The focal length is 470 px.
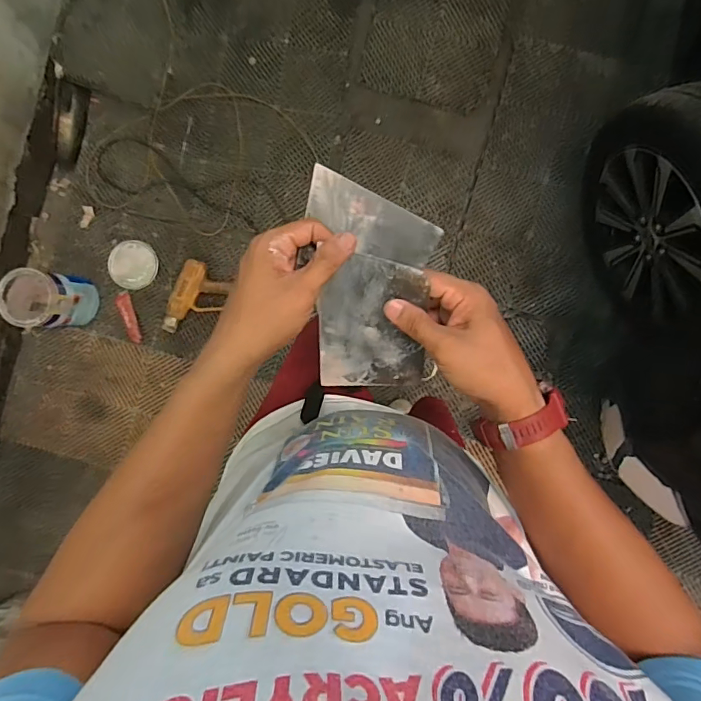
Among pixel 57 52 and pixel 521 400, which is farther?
pixel 57 52

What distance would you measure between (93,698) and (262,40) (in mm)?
1716

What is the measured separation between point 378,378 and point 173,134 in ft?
4.558

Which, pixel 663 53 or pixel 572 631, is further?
pixel 663 53

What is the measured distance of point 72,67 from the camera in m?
1.567

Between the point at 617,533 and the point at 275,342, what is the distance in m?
0.308

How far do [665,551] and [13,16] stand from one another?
2.474m

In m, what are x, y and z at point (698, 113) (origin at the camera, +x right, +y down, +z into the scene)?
(0.665, -0.452, 0.831)

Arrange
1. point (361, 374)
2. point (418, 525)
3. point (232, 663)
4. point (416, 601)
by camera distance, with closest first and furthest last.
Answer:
1. point (232, 663)
2. point (416, 601)
3. point (418, 525)
4. point (361, 374)

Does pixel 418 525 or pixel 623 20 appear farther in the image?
pixel 623 20

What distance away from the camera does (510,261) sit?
4.661 ft

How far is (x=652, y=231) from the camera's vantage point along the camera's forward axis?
1062mm

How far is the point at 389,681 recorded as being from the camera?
0.722 ft

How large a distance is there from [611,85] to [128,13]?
1552 mm

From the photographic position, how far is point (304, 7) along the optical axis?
1.447m

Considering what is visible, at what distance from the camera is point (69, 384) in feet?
5.070

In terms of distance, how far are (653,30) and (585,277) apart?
75.1 centimetres

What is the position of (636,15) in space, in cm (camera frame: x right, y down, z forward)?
(85.4, -100.1, 129.1)

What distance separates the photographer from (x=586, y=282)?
1372 millimetres

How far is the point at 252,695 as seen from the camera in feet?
0.673

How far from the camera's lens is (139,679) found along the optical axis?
0.218 metres

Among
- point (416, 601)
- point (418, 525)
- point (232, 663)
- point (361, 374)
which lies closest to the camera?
point (232, 663)

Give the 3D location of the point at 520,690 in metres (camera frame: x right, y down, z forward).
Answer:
(0.078, 0.154, 0.219)
